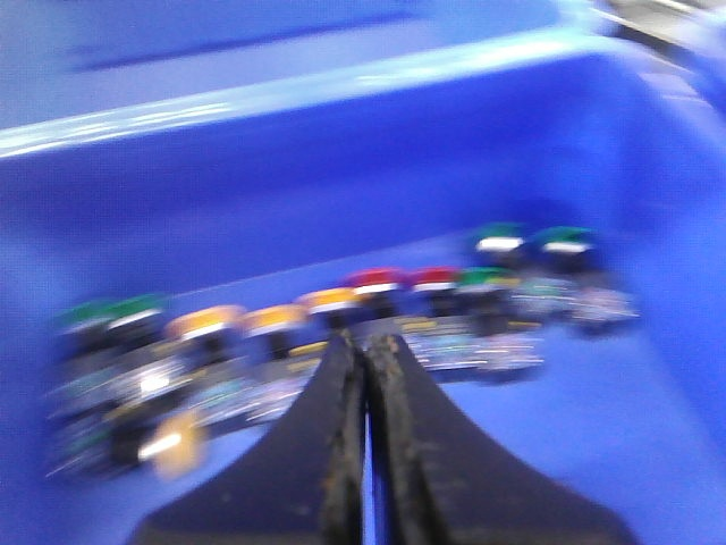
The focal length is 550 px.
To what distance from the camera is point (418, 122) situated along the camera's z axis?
348 mm

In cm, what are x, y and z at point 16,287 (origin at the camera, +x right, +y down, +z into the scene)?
(-21.4, 2.5, 34.5)

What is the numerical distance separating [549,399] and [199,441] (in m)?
0.229

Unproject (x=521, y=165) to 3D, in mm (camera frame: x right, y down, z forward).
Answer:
(114, -60, 405)

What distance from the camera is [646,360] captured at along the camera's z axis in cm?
38.9

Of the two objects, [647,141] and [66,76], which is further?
[66,76]

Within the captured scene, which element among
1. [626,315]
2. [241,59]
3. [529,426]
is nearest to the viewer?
[529,426]

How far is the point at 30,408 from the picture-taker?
0.327 m

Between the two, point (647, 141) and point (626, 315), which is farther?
point (626, 315)

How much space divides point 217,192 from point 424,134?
0.138 meters

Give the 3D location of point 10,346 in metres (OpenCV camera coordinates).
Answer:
(-0.204, 0.057, 0.323)

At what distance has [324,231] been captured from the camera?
408mm

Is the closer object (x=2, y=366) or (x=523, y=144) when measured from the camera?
(x=2, y=366)

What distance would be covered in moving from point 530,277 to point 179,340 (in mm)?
250

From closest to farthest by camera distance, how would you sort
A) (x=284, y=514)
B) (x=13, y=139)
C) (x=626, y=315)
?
1. (x=284, y=514)
2. (x=13, y=139)
3. (x=626, y=315)

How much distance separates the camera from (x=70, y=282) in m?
0.385

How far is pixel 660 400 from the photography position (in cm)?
37.2

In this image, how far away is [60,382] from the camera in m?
0.367

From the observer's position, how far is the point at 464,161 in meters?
0.387

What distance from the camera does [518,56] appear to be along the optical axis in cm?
34.4

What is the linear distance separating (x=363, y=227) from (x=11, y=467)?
10.11 inches

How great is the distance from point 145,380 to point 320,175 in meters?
0.173

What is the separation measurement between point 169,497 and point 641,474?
0.288m
